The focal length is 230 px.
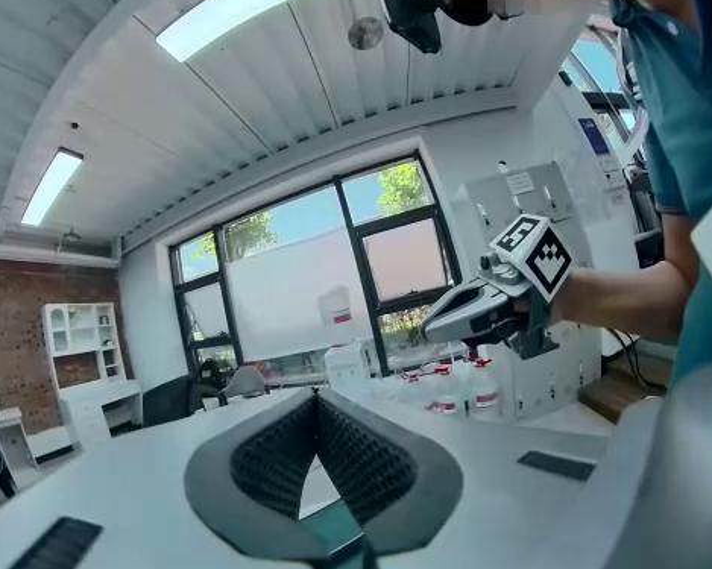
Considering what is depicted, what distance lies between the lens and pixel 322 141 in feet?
10.13

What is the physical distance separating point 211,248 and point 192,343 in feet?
6.89

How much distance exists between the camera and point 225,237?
3.98 m

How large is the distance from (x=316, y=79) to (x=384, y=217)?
2189 millimetres

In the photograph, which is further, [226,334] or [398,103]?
[226,334]

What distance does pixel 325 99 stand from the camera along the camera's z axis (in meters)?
2.44

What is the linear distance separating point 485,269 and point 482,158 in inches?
142.48

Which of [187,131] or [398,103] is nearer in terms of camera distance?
[187,131]

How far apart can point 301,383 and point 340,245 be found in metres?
2.50

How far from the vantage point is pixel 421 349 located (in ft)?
11.68

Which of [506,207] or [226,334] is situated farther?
[226,334]

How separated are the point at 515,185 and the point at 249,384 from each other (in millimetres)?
4414

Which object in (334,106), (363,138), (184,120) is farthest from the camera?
(363,138)

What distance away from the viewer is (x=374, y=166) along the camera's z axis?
3.59 metres

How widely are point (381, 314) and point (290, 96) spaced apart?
3283 mm

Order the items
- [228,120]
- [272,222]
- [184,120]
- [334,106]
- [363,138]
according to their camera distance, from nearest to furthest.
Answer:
[184,120], [228,120], [334,106], [363,138], [272,222]

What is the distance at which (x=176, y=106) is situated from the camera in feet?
5.37

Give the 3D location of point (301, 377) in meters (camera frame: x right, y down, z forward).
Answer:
(-0.932, 1.658, 3.841)

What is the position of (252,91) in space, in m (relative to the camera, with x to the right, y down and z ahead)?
(-1.075, -2.187, 1.933)

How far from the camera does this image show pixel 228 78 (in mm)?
1627

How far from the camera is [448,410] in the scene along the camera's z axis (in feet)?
8.56

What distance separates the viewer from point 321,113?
2674 millimetres

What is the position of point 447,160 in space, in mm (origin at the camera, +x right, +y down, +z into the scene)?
(1385, -1802, 3100)
